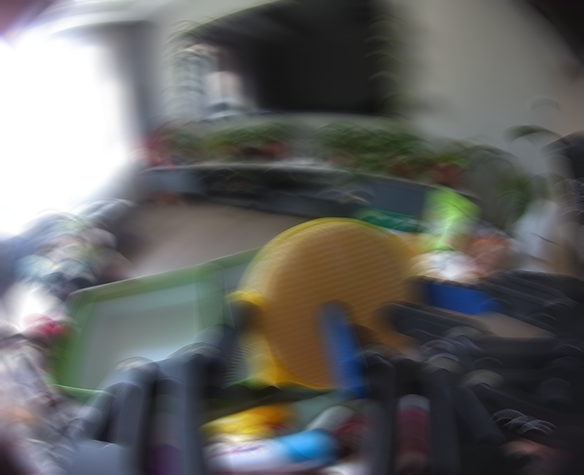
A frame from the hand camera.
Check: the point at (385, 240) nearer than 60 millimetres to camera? no
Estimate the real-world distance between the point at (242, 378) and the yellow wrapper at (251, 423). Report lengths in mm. 104 millimetres
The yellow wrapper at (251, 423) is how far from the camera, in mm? 149 millimetres
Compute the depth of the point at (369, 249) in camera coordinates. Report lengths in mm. 125 millimetres
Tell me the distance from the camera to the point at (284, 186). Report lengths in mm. 1641 millimetres
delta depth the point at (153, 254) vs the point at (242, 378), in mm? 1168 millimetres
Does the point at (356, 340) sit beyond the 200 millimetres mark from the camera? no
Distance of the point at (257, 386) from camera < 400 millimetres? yes
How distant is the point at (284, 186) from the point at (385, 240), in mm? 1587 millimetres
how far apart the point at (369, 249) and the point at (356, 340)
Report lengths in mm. 58 millimetres
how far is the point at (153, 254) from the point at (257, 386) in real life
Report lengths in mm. 1554 millimetres
